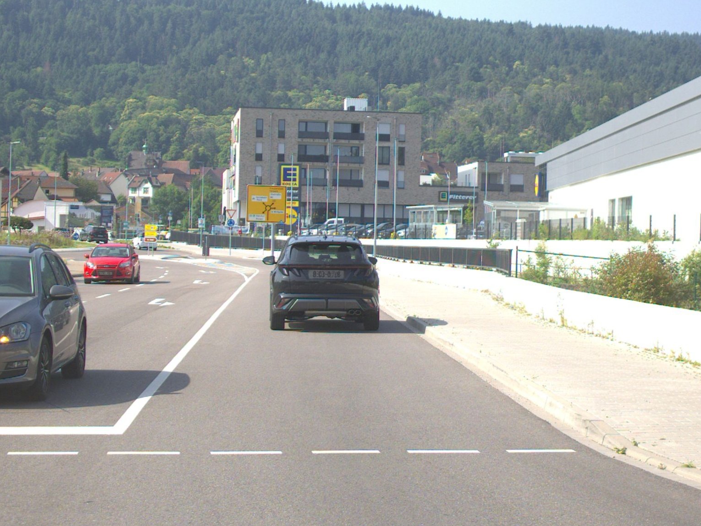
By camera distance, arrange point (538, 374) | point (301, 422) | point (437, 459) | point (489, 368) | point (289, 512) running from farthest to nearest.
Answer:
1. point (489, 368)
2. point (538, 374)
3. point (301, 422)
4. point (437, 459)
5. point (289, 512)

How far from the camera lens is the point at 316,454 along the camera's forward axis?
1104cm

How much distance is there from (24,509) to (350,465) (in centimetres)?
247

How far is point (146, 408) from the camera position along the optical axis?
554 inches

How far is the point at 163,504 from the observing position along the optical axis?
352 inches

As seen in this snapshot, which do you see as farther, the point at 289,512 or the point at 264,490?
the point at 264,490

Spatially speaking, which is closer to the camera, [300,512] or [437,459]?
[300,512]

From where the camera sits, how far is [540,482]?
989 cm

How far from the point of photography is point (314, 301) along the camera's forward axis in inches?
1015

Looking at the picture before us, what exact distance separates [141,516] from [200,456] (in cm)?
245

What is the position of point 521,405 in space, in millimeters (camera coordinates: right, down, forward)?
(1590, 1314, 14598)

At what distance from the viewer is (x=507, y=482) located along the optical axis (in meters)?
9.83

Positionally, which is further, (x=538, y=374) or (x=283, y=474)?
(x=538, y=374)

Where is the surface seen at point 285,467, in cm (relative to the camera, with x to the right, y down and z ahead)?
(-43, 136, 1053)

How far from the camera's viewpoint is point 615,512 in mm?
8777

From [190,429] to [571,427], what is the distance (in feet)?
10.2

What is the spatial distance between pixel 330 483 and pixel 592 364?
8807mm

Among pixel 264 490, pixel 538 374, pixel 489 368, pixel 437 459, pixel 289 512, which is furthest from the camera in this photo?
pixel 489 368

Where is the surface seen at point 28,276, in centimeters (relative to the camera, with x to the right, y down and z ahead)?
(-328, 14, 1605)

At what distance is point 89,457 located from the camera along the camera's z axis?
1098 centimetres

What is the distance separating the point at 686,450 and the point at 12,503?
492cm

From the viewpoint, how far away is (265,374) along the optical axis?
57.9 ft

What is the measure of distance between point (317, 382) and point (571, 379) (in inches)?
108
